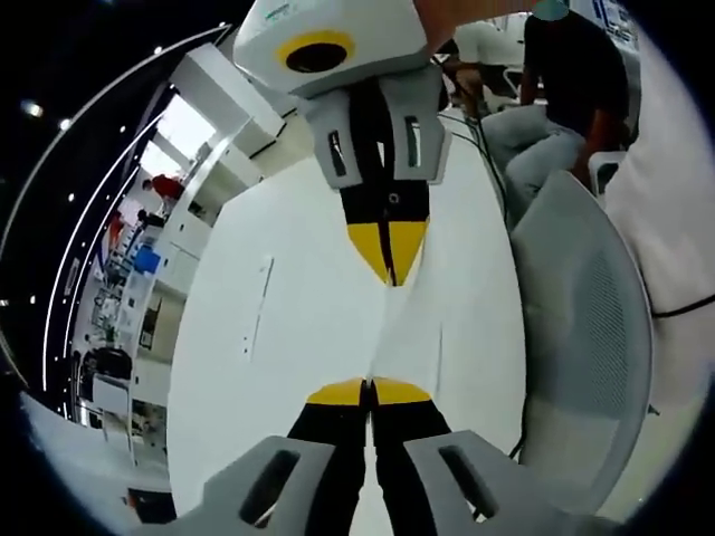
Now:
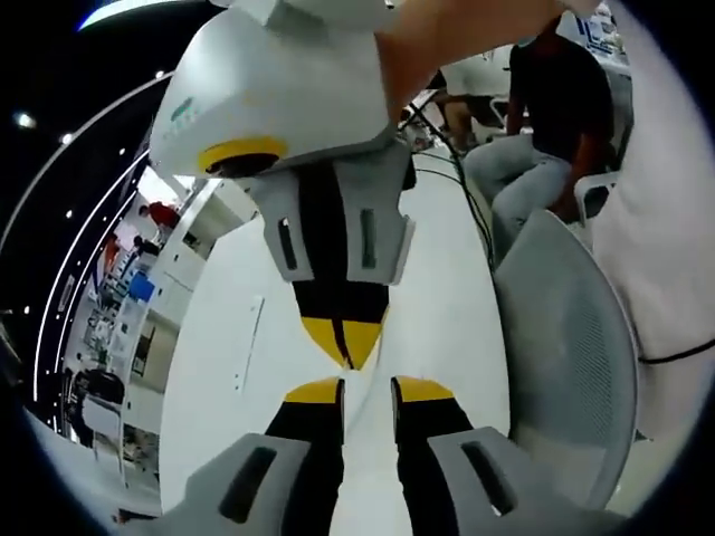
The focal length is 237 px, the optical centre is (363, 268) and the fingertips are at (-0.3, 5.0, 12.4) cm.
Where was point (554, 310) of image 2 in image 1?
[571, 270]
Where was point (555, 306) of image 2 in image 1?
[572, 265]
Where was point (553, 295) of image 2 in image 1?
[571, 255]
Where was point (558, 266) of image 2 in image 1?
[576, 226]
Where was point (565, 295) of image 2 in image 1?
[584, 255]
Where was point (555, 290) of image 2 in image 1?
[574, 250]
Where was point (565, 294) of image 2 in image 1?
[584, 254]
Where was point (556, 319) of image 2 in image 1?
[573, 279]
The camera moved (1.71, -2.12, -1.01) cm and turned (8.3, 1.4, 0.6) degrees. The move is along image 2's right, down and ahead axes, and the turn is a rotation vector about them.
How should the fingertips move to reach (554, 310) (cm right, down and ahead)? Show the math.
In image 1: (571, 270)
Lens distortion: too large to triangulate
Estimated depth ≈ 22.6 cm
Right of the camera ≈ 24.5 cm
Down from the camera ≈ 5.5 cm
From the fingertips = (right, down, depth) - fingertips = (24.5, 5.5, 22.6) - (-0.3, 5.0, 12.4) = (24.8, 0.5, 10.2) cm
If I closed now, would that point be between the fingertips? no
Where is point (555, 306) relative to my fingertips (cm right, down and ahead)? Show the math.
In image 1: (572, 265)
Lens distortion: too large to triangulate
Estimated depth ≈ 22.5 cm
Right of the camera ≈ 24.6 cm
Down from the camera ≈ 4.9 cm
From the fingertips = (right, down, depth) - fingertips = (24.6, 4.9, 22.5) - (-0.3, 5.0, 12.4) = (24.9, -0.1, 10.1) cm
If I closed now, would that point be between the fingertips? no
